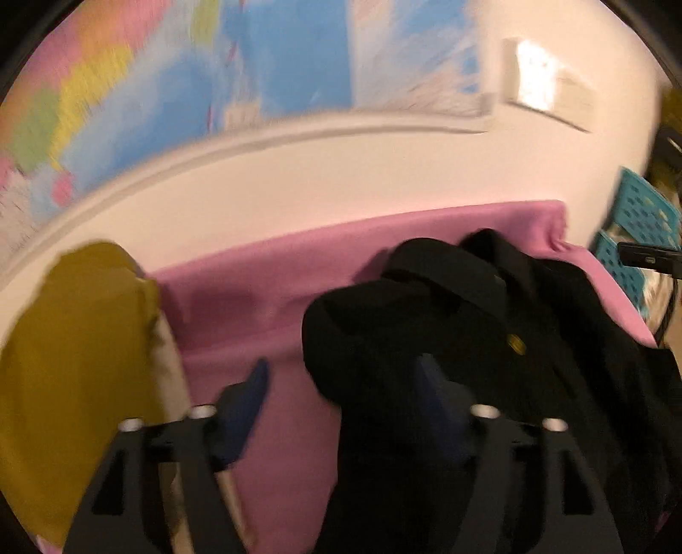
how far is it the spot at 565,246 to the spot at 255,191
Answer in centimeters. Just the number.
44.7

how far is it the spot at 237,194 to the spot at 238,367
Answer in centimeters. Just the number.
13.6

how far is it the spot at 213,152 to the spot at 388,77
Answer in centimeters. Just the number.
14.0

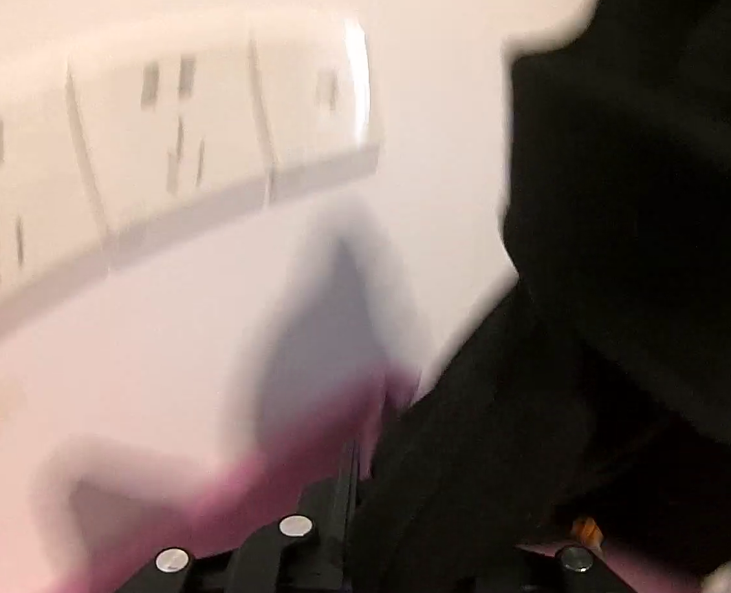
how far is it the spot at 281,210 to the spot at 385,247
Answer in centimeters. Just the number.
9.1

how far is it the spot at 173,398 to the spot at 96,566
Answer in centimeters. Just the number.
12.2

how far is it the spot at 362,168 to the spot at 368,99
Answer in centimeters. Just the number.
4.3

